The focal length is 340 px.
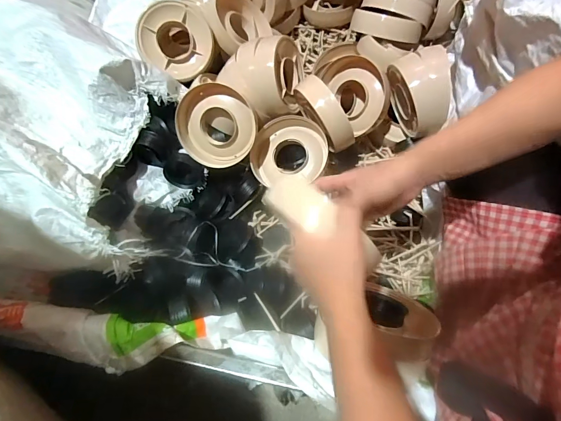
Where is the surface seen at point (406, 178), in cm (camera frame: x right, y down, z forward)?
(13.7, -3.5, 36.7)

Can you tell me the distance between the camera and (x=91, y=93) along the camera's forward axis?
61.4 cm

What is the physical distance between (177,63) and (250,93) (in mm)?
172

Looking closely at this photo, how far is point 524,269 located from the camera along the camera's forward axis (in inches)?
16.80

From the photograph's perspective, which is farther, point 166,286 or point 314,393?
point 166,286

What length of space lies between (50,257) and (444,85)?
27.64 inches

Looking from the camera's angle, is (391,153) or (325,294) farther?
(391,153)

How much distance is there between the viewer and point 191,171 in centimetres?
71.9

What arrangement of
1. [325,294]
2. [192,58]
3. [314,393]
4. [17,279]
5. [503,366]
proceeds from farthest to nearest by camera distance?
[192,58]
[17,279]
[314,393]
[503,366]
[325,294]

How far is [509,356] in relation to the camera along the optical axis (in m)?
0.339

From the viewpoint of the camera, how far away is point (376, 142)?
0.758 m

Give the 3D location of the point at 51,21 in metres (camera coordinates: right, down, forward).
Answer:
(-0.423, -0.348, 0.635)

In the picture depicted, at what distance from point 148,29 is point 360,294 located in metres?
0.672

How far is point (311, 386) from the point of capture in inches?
17.09

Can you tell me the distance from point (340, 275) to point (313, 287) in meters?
0.026

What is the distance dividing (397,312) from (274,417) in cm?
33.5

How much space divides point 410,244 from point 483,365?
29.4cm

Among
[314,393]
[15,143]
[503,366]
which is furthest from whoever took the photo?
[15,143]

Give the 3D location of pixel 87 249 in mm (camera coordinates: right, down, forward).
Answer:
(-282, 57, 503)

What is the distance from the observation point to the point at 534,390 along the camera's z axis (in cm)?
29.9

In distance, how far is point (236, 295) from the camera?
0.618 meters

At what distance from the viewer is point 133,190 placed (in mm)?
670

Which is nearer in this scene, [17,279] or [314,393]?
[314,393]
